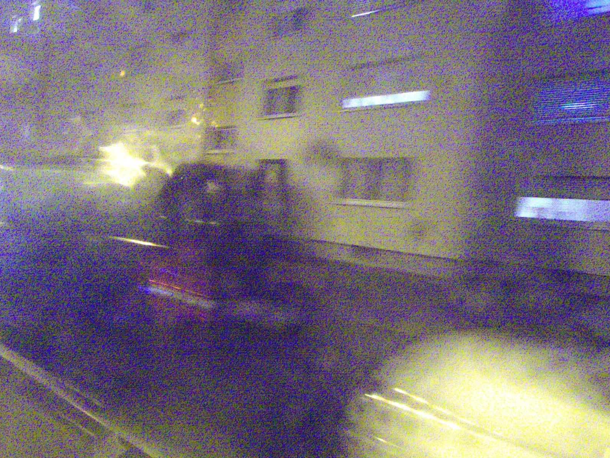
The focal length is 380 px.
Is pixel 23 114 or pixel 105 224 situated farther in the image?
pixel 23 114

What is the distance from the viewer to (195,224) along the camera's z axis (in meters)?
2.44

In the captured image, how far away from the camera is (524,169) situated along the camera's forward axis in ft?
35.5

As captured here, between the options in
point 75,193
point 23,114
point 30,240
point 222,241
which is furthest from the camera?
point 23,114

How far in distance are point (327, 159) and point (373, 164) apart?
1467 mm

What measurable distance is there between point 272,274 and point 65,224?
5.62ft

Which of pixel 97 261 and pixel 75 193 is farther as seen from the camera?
pixel 75 193

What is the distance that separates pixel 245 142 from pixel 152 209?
12092 millimetres

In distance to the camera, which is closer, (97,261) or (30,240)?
(97,261)

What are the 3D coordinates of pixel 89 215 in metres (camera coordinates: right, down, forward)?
(-1.66, -0.10, 2.97)

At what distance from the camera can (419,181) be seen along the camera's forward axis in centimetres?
1011

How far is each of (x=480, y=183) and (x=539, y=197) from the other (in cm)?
194

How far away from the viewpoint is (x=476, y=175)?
33.6 ft

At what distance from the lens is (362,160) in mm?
11459

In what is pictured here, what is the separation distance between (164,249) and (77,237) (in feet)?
3.22

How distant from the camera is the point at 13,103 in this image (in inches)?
1177

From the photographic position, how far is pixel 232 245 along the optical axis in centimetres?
273

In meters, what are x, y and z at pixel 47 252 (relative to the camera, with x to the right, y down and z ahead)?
(-2.03, 0.18, 3.05)

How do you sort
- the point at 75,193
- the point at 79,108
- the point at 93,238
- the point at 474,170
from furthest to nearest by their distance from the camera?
the point at 79,108
the point at 474,170
the point at 75,193
the point at 93,238

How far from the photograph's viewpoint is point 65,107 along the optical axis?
2414cm

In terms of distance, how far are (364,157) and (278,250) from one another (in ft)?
28.9

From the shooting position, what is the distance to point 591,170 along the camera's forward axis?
9.84 metres

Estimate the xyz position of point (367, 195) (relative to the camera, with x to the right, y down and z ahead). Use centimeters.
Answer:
(195, -100, 1164)
